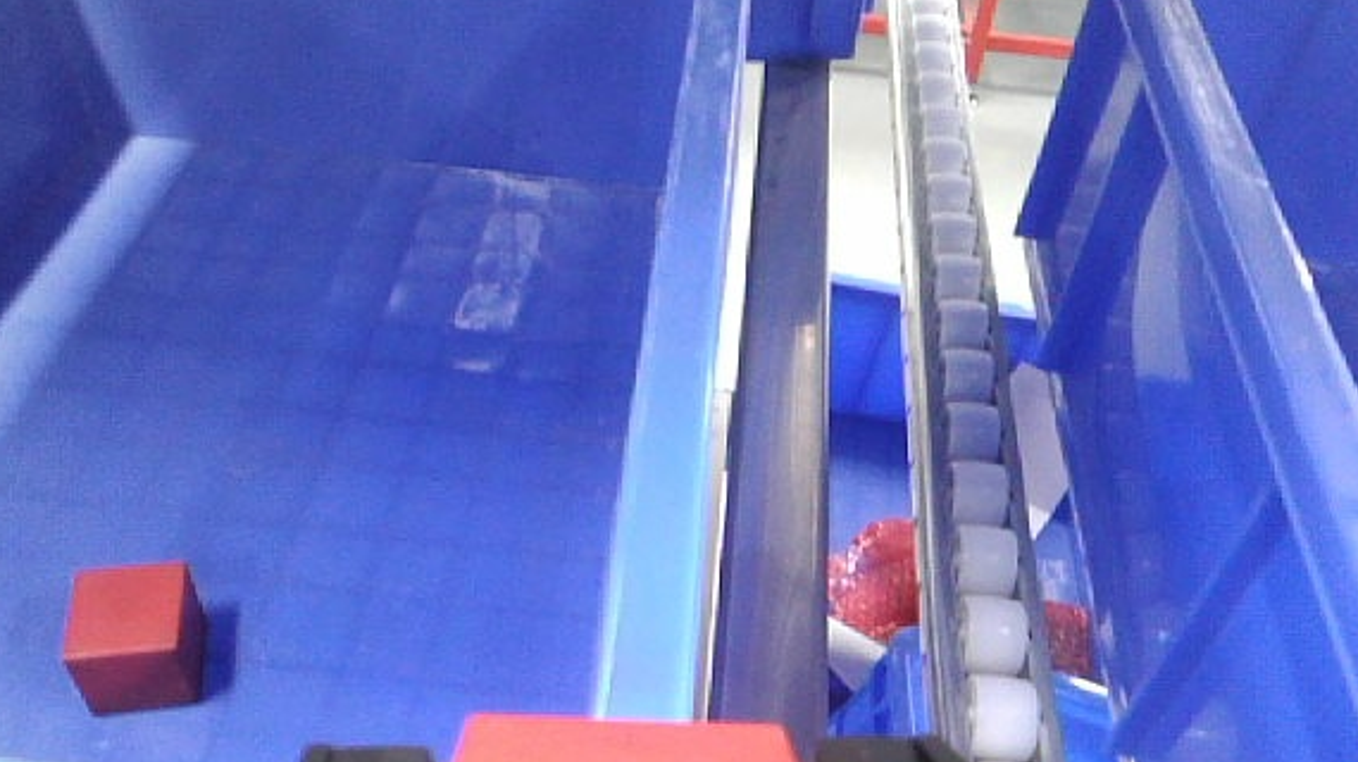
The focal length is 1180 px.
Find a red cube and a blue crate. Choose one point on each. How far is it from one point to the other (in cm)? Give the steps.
Red cube: pixel (132, 653), depth ~ 37.4 cm
Blue crate: pixel (1201, 213), depth ~ 34.4 cm
Difference across the image ~ 34.7 cm
Depth difference = 37.4 - 34.4 = 3.0 cm
Straight-line distance = sqrt(difference across the image**2 + depth difference**2) = sqrt(34.7**2 + 3.0**2) = 34.8 cm
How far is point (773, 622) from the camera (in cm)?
41.1
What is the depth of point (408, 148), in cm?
60.5
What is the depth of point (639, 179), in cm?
60.3
